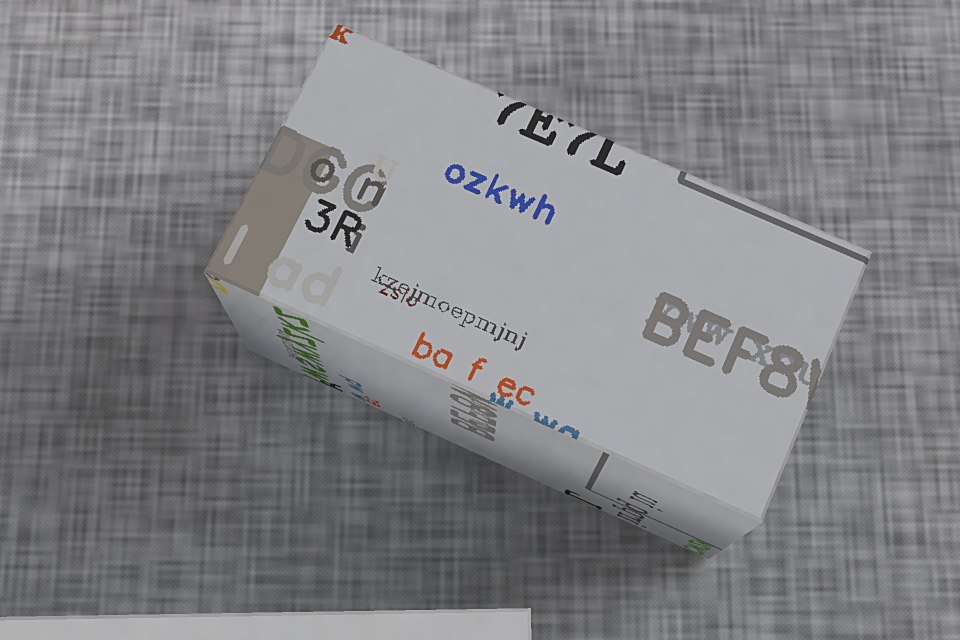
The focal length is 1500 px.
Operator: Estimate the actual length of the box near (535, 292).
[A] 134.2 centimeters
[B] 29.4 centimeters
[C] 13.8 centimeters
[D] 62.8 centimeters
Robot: C
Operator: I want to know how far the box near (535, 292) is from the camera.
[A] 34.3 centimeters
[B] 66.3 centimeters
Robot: A
